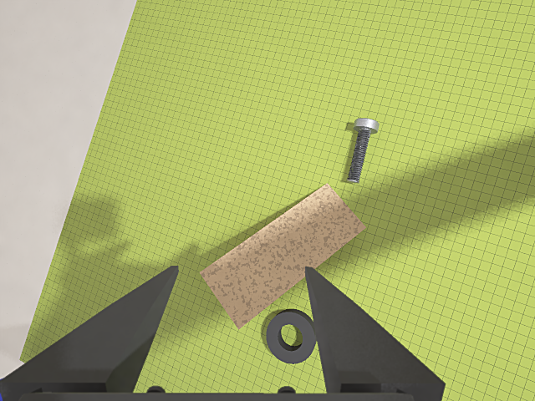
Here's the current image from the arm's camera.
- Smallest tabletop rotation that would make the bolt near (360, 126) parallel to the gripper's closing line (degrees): 76
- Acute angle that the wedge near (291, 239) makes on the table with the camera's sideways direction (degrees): 39
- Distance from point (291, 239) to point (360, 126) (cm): 16.2
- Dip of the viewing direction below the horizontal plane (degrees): 73
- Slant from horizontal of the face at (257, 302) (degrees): 28
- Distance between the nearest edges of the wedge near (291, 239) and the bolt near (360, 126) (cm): 2.3
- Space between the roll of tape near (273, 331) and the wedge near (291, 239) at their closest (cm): 1.5
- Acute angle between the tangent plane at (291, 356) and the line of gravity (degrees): 90
